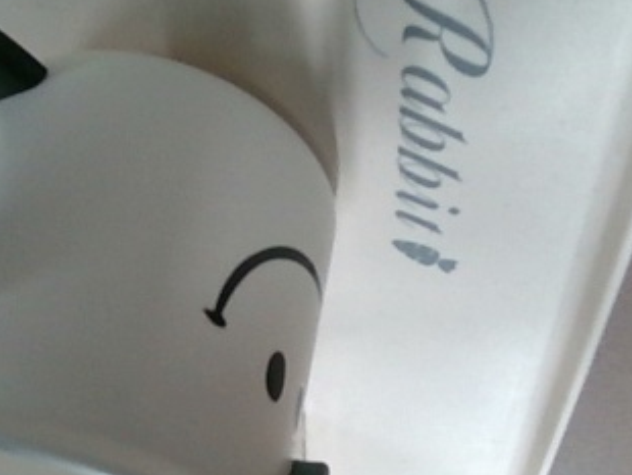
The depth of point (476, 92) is 16 cm.
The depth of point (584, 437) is 24 cm.
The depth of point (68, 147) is 13 cm.
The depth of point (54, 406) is 11 cm.
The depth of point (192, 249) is 13 cm.
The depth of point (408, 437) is 26 cm.
